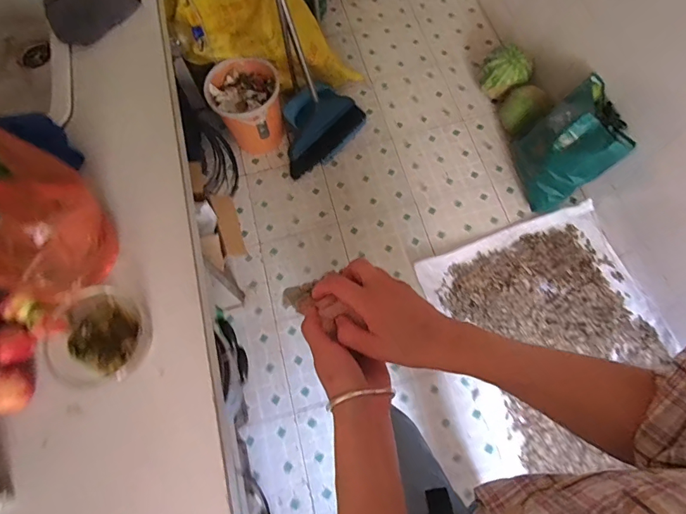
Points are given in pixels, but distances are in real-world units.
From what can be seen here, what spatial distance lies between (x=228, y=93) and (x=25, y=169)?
3.295 feet

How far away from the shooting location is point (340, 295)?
402 millimetres

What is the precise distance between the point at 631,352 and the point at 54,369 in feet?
5.095

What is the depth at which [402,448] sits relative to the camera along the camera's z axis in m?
0.672

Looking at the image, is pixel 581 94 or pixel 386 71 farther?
pixel 386 71

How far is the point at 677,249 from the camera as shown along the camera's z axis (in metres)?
1.280

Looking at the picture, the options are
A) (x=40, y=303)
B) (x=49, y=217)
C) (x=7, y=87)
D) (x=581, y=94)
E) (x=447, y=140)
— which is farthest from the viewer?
(x=447, y=140)

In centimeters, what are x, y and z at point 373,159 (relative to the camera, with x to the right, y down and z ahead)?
(12.0, -38.4, 161.4)

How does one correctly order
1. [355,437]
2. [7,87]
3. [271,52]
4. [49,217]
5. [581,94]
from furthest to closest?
[271,52] → [581,94] → [7,87] → [49,217] → [355,437]

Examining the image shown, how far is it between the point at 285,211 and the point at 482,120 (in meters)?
0.880

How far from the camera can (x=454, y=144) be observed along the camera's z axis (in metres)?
1.635

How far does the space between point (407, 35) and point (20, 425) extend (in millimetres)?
1977

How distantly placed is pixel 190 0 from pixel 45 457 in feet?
4.251

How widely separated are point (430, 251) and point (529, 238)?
0.360m

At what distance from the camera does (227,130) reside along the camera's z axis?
5.268ft

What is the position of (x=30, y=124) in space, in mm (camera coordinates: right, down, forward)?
(-554, -235, 724)

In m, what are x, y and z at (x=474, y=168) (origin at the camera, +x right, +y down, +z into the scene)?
(0.512, -0.348, 1.598)

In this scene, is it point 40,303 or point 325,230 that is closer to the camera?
point 40,303

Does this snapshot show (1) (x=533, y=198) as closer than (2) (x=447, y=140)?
Yes

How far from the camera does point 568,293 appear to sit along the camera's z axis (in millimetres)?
1396

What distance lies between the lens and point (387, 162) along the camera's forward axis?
1.613m

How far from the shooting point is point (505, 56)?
152.4 cm

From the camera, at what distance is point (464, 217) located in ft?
4.960
